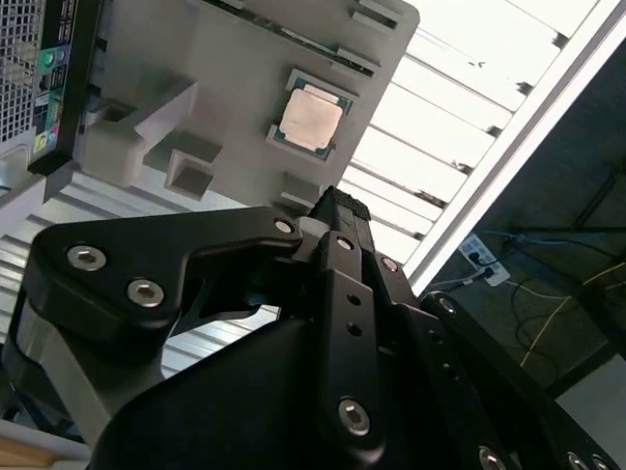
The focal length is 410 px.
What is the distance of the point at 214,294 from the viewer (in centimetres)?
10.5

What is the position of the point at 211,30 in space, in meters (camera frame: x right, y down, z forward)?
(-0.078, -0.157, 0.313)

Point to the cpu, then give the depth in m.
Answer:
(312,118), 0.330 m

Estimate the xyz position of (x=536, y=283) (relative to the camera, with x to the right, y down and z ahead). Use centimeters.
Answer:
(79.2, 17.2, 144.4)

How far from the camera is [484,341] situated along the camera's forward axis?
0.371 feet

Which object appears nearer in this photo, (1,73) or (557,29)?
(1,73)

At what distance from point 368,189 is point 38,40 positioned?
0.907ft

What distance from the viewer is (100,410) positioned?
2.51 inches

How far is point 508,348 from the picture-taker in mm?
1623

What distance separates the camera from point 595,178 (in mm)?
1215

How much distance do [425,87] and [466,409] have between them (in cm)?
30.6

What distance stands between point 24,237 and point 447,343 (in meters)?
0.478

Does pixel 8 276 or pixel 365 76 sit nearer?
pixel 365 76

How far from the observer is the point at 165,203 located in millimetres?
404

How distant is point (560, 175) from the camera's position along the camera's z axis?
121.5 cm

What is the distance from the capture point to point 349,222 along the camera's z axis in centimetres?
15.1

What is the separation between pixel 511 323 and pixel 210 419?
1.703 meters

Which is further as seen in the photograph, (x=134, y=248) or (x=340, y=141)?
(x=340, y=141)
